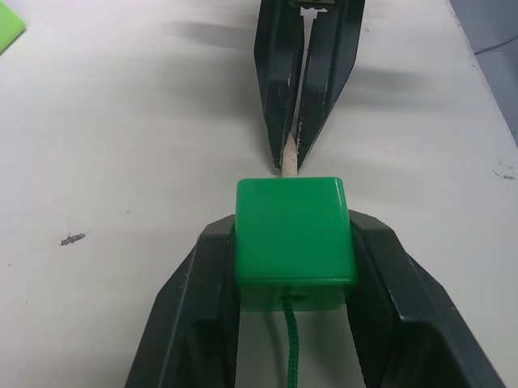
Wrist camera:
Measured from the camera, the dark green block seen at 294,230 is 3.0 inches away.
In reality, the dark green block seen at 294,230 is 1.1 inches wide.
